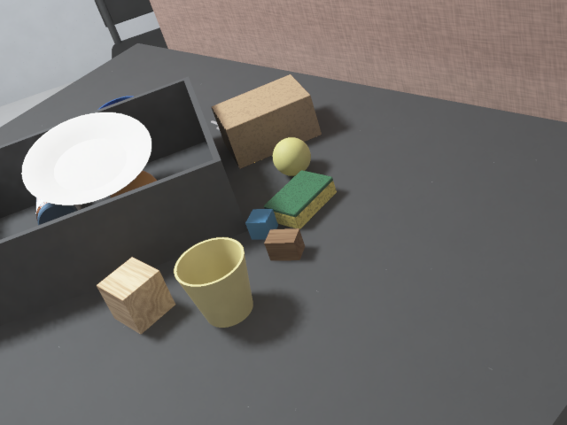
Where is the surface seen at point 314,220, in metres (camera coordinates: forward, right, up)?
(1.050, 0.042, -0.010)

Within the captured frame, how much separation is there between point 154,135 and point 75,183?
197 millimetres

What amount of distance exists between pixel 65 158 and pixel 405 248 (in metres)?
0.544

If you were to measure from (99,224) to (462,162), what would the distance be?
0.499m

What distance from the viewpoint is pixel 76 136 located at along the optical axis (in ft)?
3.907

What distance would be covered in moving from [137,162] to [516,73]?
0.592m

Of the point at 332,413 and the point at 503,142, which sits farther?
the point at 503,142

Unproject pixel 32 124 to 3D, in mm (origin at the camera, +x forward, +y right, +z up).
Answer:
(1578, -515, 181)

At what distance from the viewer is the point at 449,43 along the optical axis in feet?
4.072

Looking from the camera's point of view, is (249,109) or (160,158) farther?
(160,158)

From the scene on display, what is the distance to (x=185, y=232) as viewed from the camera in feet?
3.437

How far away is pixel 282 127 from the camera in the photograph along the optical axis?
47.13 inches

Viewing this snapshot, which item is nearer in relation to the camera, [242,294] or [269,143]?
[242,294]

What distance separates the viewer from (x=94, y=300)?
3.409ft

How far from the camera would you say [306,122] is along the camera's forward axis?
120.7cm

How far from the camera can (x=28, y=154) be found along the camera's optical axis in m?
1.158

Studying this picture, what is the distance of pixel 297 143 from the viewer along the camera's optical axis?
112.1 centimetres
